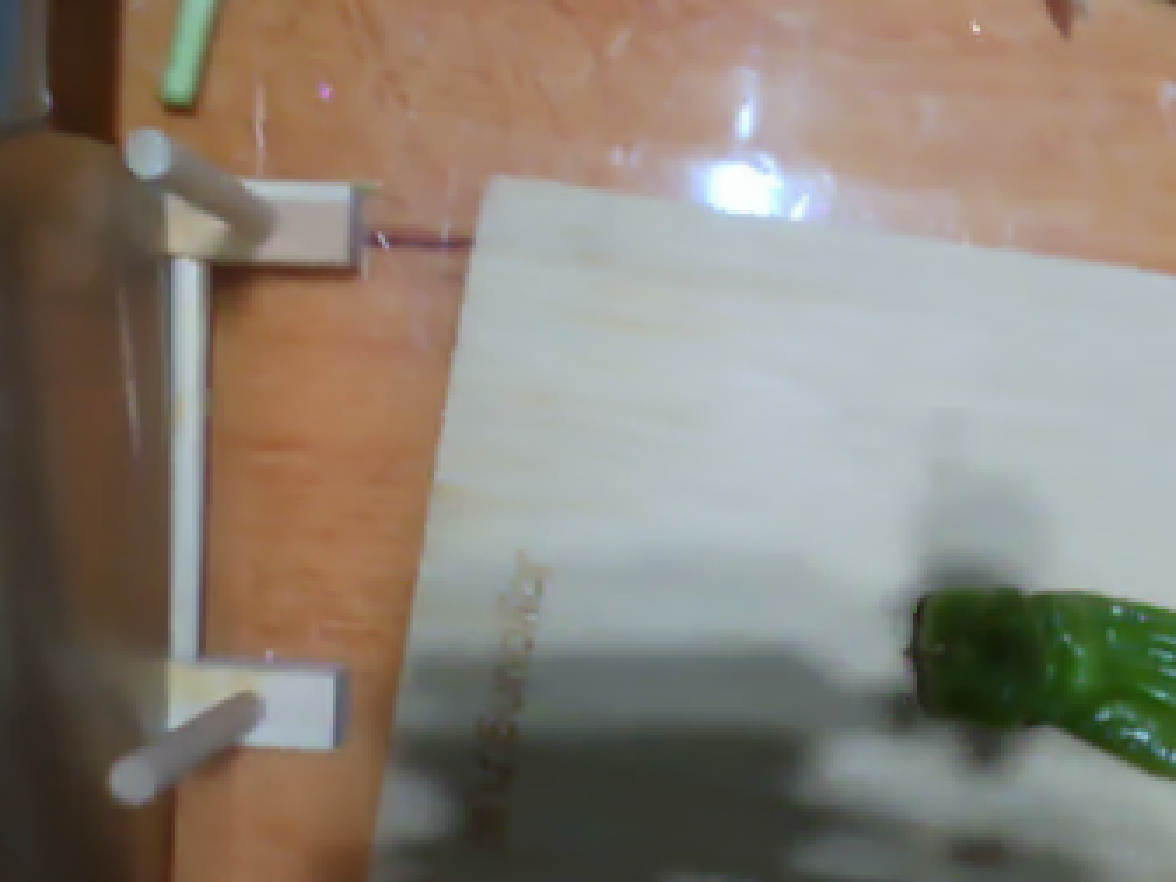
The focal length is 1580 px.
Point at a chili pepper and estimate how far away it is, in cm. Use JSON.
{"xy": [1118, 670], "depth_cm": 34.7}
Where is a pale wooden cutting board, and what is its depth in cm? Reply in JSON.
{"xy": [789, 418], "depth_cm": 36.3}
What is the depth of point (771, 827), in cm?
36.9
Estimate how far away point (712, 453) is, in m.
0.365
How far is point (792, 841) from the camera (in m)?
0.368
